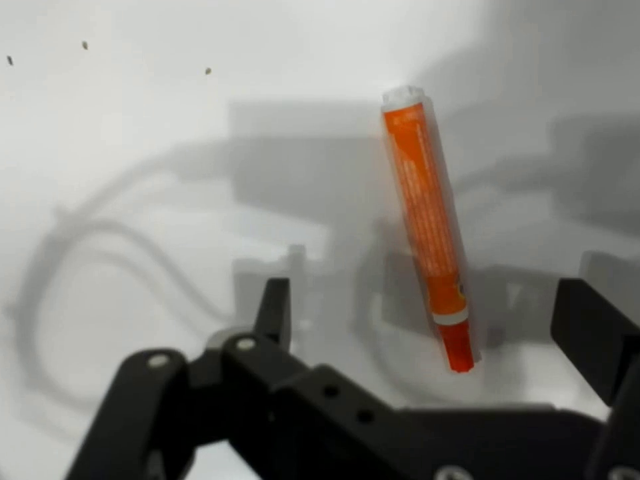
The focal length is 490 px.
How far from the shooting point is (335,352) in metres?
0.249

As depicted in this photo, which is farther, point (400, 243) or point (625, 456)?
point (400, 243)

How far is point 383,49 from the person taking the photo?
198 mm

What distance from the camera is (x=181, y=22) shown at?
19.8cm

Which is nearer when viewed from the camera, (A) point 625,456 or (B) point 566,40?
(A) point 625,456

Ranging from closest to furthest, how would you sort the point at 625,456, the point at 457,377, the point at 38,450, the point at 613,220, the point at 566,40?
the point at 625,456, the point at 566,40, the point at 613,220, the point at 457,377, the point at 38,450

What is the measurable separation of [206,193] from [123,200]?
0.038m

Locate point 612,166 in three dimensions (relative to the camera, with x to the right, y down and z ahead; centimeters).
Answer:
(12.7, -3.2, 21.0)

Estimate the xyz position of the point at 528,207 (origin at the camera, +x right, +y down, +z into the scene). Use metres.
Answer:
(0.094, -0.015, 0.218)

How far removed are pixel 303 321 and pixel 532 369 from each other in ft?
0.393

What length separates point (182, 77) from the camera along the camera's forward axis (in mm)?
206

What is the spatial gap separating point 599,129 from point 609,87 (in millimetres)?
17

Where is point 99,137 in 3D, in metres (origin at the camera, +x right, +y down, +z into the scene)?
(-0.096, -0.045, 0.216)

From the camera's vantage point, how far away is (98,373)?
259mm

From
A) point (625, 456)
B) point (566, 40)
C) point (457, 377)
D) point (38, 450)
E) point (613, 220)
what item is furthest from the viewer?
point (38, 450)

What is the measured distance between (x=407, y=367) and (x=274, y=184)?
11.6 cm

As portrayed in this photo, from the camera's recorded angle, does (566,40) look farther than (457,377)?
No

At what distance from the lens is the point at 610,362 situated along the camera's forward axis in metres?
0.127

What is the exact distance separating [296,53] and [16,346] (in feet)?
0.673

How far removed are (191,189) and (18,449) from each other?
0.190m

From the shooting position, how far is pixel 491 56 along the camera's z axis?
197 mm

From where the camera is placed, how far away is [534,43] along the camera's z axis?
195 mm

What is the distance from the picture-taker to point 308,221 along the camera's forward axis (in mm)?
225
